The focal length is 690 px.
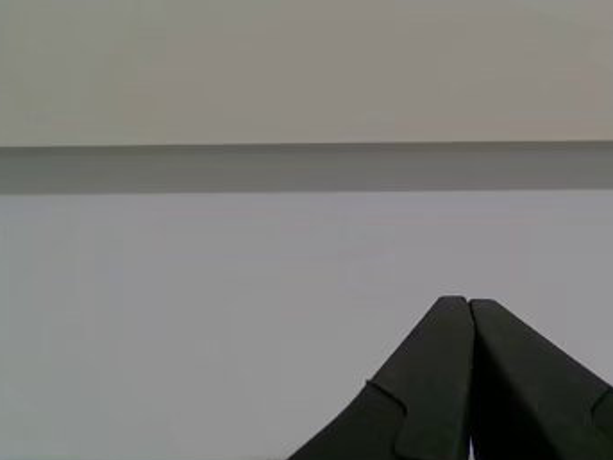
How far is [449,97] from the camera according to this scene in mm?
451

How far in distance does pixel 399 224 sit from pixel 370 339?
3.90 inches

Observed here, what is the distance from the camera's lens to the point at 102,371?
0.60 metres

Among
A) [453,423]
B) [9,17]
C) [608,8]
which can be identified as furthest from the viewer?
[9,17]

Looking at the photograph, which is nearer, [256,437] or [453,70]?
[453,70]

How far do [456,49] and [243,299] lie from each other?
0.851 feet

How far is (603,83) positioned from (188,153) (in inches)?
11.90

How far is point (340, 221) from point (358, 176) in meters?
0.04

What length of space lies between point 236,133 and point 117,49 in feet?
0.31

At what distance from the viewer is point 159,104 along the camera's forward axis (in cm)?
48.2

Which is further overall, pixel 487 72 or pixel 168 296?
pixel 168 296

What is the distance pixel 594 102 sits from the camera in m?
0.44

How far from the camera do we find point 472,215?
515mm

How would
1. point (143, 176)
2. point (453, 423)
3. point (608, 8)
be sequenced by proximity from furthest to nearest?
1. point (143, 176)
2. point (608, 8)
3. point (453, 423)

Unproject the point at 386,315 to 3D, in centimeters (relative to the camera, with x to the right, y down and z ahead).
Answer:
(6.5, 6.8, 55.1)

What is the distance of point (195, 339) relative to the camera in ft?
1.91

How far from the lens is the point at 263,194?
0.53m

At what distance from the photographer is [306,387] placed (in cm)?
58.1

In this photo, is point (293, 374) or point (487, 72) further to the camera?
point (293, 374)

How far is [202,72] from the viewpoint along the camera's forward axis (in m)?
0.47

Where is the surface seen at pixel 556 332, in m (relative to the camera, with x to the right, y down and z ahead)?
(0.200, 0.082, 0.536)

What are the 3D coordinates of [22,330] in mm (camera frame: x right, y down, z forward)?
(-228, 81, 601)

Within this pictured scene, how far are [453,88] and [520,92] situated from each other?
0.04 metres
